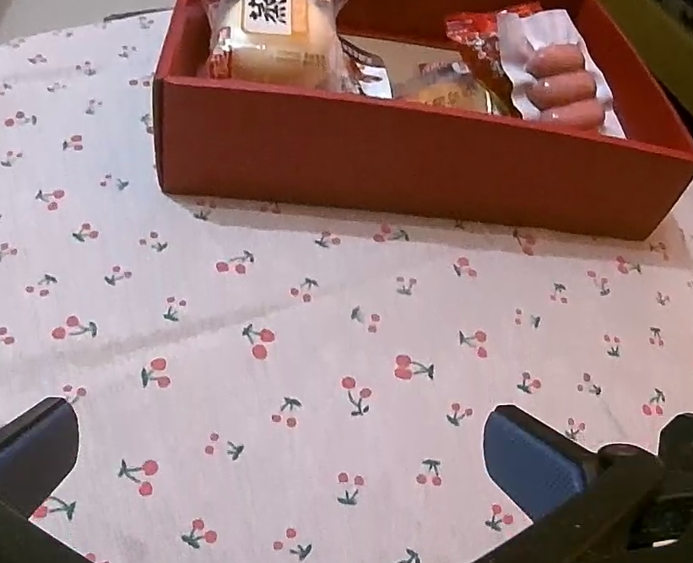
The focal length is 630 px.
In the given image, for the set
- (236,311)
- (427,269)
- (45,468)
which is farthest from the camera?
(427,269)

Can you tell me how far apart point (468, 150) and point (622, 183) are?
0.09m

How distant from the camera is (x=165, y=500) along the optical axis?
21.3 cm

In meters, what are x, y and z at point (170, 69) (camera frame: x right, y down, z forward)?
(-0.075, -0.092, 0.254)

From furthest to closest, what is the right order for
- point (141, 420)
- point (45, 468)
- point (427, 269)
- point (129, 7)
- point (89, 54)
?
point (129, 7)
point (89, 54)
point (427, 269)
point (141, 420)
point (45, 468)

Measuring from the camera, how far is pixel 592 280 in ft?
1.07

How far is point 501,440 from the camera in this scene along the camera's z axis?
12.8 centimetres

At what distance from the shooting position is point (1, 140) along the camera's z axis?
30.4 centimetres

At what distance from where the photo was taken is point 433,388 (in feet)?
0.87

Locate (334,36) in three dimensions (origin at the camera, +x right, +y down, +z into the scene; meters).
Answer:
(-0.004, -0.117, 0.288)

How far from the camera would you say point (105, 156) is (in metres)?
0.31

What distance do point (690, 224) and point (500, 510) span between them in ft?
0.84

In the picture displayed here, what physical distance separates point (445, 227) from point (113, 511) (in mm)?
212

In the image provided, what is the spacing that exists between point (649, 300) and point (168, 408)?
0.26 metres

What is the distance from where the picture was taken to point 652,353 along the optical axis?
0.30 m

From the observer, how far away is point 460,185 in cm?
30.9

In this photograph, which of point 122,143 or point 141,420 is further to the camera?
point 122,143

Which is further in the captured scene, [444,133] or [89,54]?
[89,54]

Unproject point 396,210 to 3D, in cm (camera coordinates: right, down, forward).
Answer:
(2.6, -3.6, 32.1)

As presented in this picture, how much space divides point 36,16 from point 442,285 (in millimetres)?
910

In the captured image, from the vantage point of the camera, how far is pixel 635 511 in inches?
3.09

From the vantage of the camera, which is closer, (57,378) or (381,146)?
(57,378)

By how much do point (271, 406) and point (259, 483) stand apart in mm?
33
